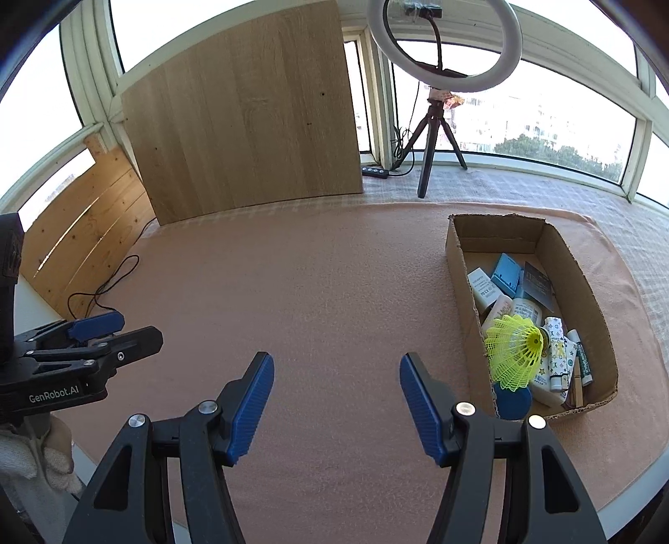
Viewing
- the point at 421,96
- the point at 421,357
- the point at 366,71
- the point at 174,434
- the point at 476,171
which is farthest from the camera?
the point at 476,171

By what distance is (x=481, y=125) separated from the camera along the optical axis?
1.515 feet

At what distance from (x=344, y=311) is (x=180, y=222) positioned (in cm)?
51.9

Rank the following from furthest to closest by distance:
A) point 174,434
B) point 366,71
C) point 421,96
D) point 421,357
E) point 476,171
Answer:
point 476,171 → point 421,96 → point 366,71 → point 421,357 → point 174,434

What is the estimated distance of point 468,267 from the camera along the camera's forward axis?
31.8 cm

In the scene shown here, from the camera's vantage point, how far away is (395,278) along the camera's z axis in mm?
334

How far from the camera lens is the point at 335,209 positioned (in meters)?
0.456

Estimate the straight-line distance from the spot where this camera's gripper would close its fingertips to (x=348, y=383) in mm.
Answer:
140

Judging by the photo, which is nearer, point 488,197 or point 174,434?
point 174,434

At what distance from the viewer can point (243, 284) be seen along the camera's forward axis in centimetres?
37.3

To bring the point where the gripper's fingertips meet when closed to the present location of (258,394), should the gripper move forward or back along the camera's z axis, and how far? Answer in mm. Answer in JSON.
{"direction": "back", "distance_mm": 38}

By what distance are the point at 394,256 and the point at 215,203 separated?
0.430 metres

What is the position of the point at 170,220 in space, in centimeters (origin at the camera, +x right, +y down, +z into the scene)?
(-44.1, -18.6, 57.0)

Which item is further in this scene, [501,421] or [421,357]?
[421,357]

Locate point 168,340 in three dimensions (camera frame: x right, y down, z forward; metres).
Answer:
(-0.253, 0.076, 0.328)

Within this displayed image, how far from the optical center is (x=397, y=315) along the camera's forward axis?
298 millimetres

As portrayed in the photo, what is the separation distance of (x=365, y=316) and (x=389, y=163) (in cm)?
39.7

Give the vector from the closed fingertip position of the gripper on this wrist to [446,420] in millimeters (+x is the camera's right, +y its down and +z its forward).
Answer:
(33, 4, -62)

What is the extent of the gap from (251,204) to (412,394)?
0.536 m

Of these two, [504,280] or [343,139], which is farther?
[343,139]

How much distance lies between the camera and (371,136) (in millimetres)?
514

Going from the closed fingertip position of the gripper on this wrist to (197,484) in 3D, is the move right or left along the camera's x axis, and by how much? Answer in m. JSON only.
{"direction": "left", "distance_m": 0.035}

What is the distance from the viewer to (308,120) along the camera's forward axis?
398 mm

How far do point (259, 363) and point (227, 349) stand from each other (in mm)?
234

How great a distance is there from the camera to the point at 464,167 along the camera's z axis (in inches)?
19.78

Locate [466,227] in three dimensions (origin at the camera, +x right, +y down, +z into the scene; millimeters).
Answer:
(177, -85, 310)

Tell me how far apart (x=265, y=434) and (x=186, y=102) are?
61.3 centimetres
